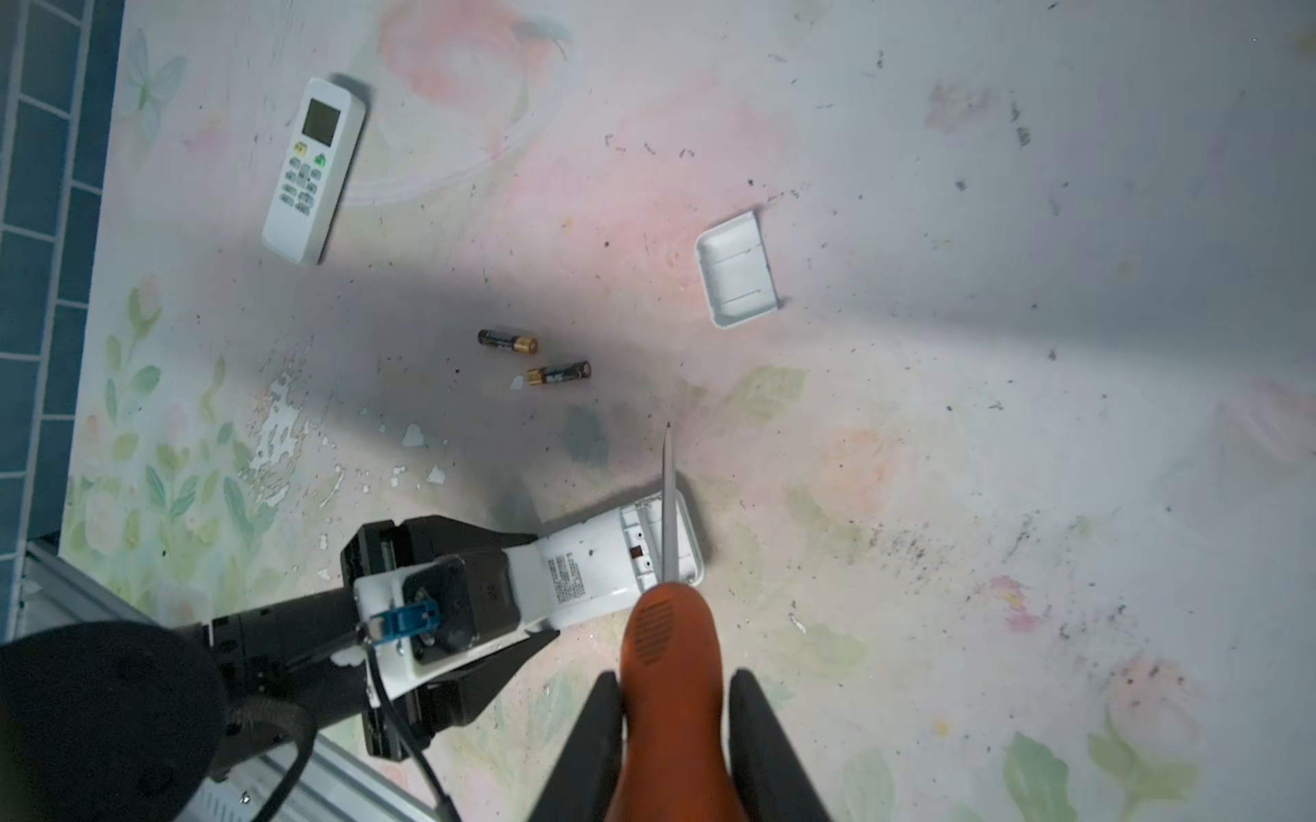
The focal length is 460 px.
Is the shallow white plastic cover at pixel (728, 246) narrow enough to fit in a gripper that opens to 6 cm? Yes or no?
Yes.
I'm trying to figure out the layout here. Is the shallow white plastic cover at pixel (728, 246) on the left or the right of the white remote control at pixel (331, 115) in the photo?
Right.
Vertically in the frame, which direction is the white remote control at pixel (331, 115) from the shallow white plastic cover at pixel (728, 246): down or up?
Up.
